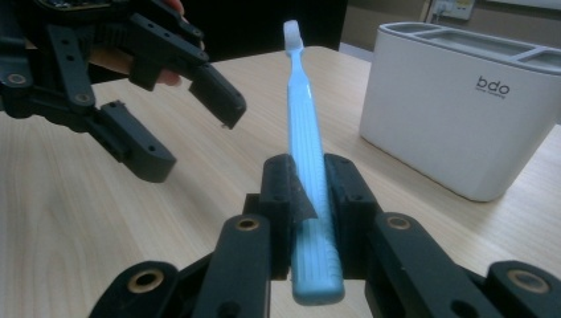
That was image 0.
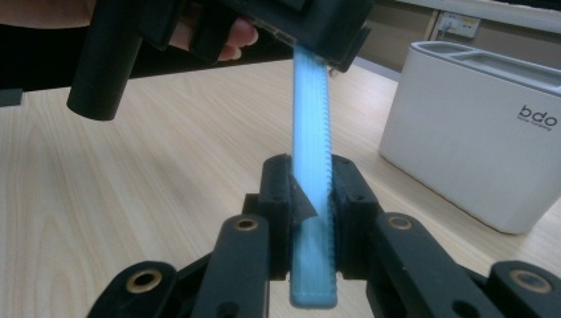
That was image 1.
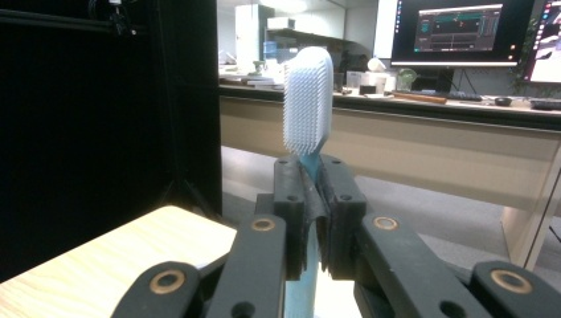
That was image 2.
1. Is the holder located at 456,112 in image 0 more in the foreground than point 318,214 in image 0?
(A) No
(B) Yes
A
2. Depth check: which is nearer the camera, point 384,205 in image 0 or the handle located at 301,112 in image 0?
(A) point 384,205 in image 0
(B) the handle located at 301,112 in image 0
B
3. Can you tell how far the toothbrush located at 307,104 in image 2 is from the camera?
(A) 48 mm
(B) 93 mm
B
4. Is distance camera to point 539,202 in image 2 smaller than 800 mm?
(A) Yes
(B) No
B
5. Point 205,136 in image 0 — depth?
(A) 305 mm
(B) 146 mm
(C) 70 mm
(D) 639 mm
A
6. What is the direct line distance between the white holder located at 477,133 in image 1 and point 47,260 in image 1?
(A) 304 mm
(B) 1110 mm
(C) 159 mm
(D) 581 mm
A
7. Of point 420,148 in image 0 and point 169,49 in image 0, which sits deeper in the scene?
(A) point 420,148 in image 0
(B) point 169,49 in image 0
A
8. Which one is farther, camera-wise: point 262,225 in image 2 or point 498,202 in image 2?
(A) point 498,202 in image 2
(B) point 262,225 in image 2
A
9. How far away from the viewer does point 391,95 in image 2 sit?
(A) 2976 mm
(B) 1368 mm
B
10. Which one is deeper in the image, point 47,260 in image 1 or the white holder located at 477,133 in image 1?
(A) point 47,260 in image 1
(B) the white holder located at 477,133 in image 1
B
